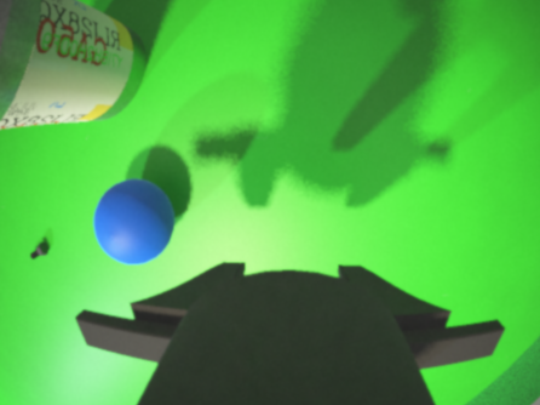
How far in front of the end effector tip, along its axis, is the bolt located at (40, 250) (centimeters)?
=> Around 1.8 cm.
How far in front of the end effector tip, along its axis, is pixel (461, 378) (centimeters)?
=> Around 4.7 cm.
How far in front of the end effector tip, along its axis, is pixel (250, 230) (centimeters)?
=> Around 3.4 cm.
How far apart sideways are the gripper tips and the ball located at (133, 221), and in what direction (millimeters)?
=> Left 67 mm.
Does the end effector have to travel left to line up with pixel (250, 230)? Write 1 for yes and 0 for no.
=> 1
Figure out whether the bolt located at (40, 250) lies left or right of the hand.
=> Left.
